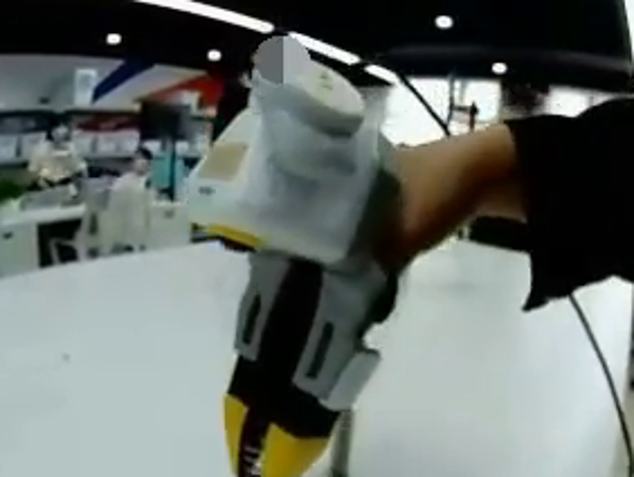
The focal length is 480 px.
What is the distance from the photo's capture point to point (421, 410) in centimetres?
44.3

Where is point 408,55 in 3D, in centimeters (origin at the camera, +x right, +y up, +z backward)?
(93.0, 208.8, -497.9)

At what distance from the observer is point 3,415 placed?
0.374 meters

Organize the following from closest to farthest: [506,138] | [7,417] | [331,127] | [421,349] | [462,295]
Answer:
[331,127], [506,138], [7,417], [421,349], [462,295]

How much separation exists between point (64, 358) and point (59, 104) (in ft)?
15.941

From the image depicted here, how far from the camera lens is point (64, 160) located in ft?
11.147

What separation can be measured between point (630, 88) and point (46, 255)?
495.4cm

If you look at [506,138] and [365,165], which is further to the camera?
[506,138]

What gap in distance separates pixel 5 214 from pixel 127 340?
274.0 cm

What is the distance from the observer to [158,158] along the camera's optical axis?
166.79 inches

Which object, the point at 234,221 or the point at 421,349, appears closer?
the point at 234,221

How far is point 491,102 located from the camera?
15.455 ft

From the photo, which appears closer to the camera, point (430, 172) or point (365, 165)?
point (365, 165)

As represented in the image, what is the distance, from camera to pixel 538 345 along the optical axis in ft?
2.268

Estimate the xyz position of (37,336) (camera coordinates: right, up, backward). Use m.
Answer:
(-0.409, -0.113, -0.600)

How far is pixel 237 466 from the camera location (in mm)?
235

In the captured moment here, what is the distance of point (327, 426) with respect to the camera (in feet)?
0.698

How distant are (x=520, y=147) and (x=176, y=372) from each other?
0.423 m

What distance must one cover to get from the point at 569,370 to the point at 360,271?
53.2 cm

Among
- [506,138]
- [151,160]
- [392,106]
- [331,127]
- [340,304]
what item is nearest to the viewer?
[331,127]

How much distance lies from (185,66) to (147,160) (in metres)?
1.635

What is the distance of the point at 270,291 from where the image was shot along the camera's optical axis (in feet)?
0.804

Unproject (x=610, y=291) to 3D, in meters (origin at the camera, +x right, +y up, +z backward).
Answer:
(0.885, -0.111, -1.252)
